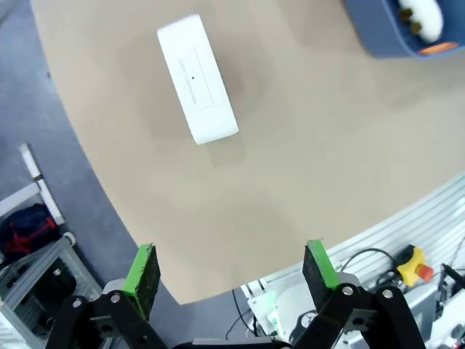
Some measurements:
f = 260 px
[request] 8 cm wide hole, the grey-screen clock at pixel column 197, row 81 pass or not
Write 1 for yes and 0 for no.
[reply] 1
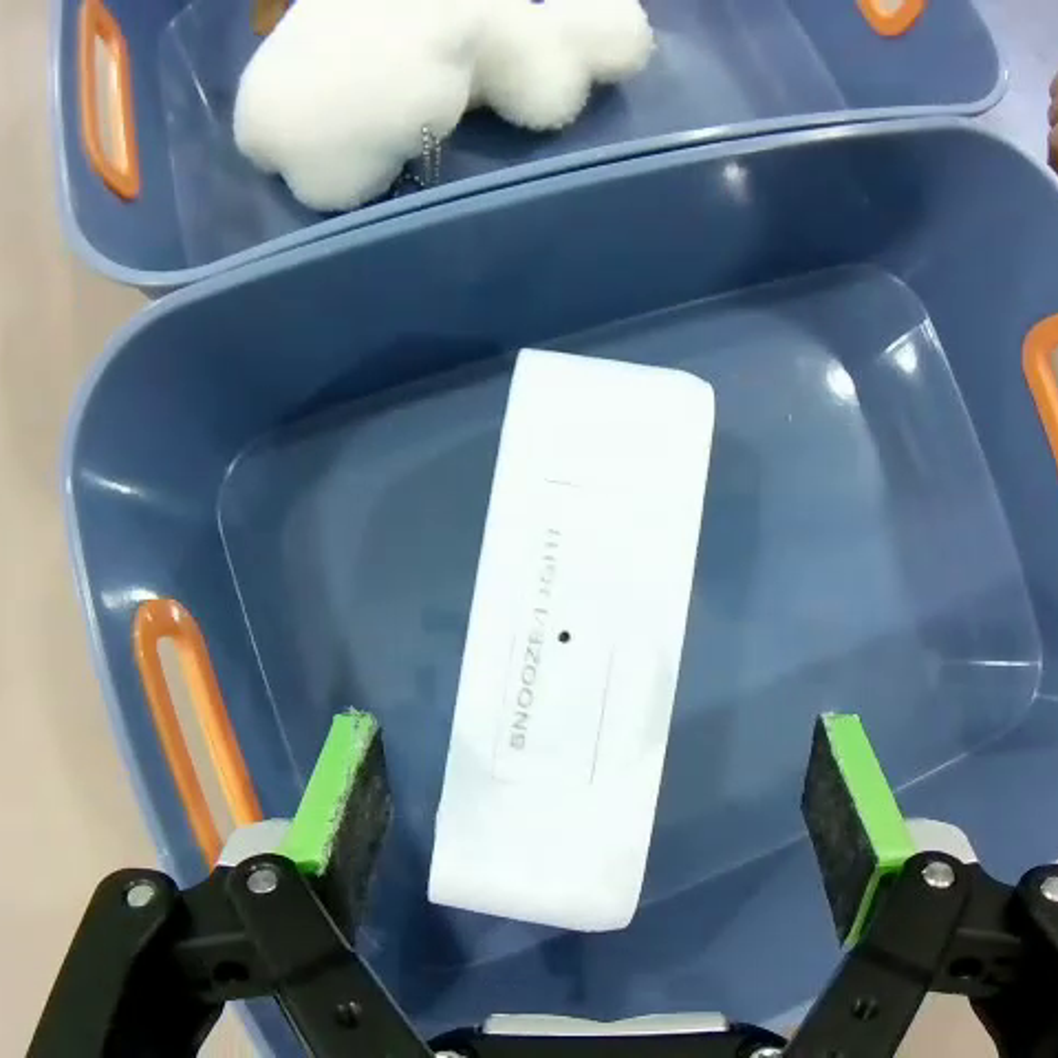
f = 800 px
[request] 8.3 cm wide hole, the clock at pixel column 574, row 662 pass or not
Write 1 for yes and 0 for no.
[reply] 1
